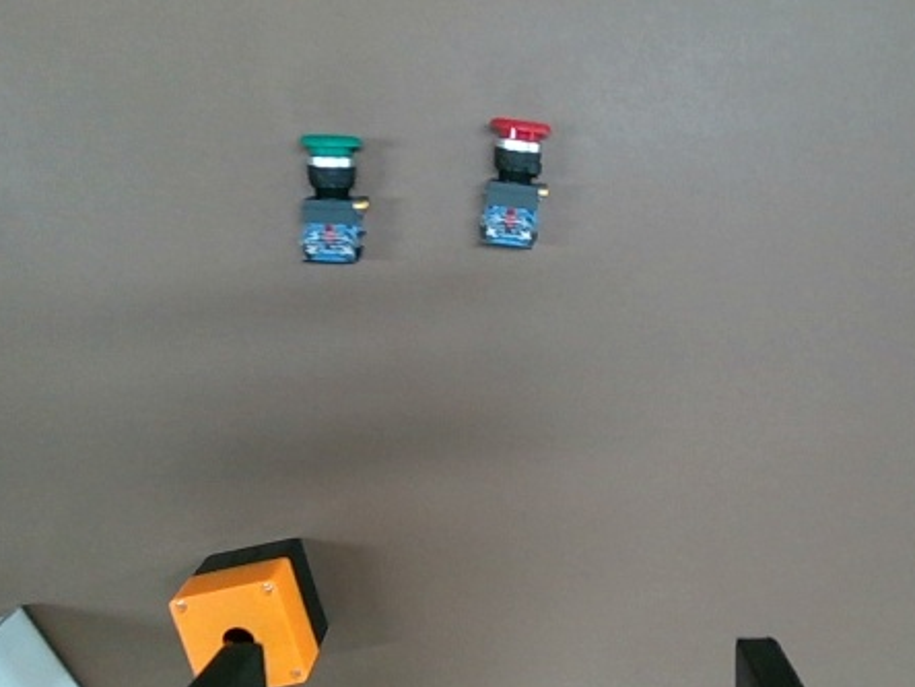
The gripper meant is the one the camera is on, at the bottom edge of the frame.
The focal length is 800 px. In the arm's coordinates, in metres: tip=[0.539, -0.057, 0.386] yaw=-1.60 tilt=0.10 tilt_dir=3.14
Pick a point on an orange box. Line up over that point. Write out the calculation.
Orange box: pixel (254, 613)
Where the gripper would land: (531, 330)
Error right in the image ≈ -0.183 m
Error up in the image ≈ -0.175 m
Image right, in the arm's axes = (cos(yaw), sin(yaw)) = (cos(-1.60), sin(-1.60)) = (-0.029, -1.000)
Image up, in the arm's axes = (-sin(yaw), cos(yaw)) = (1.000, -0.029)
Move = error right * image right + error up * image up = -0.183 * (-0.029, -1.000) + (-0.175) * (1.000, -0.029) = (-0.170, 0.188) m
New position = tip + move = (0.539, -0.057) + (-0.170, 0.188) = (0.369, 0.131) m
Length of the move = sqrt((-0.170)^2 + 0.188^2) = 0.253 m
Lined up already (within 0.02 m)? 0.253 >= 0.02, so no
